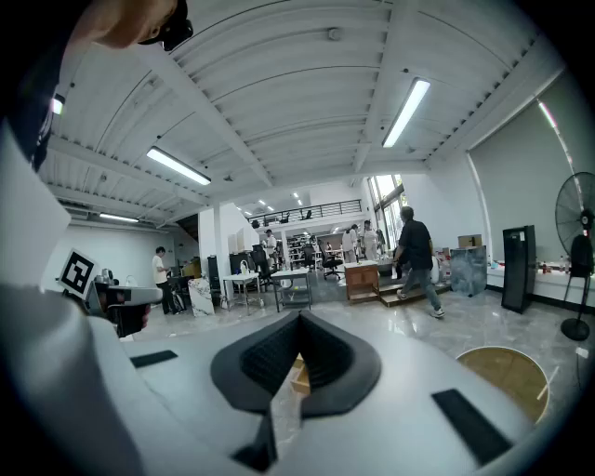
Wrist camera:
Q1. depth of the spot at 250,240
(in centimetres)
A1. 460.4 centimetres.

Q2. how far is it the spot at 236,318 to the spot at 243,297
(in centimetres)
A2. 71.4 centimetres.

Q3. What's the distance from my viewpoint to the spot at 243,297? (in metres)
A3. 3.142 metres.

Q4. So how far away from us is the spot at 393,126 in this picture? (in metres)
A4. 1.285 metres.

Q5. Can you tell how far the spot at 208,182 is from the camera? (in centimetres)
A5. 212.0 centimetres.

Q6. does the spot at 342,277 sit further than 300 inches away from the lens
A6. Nope.

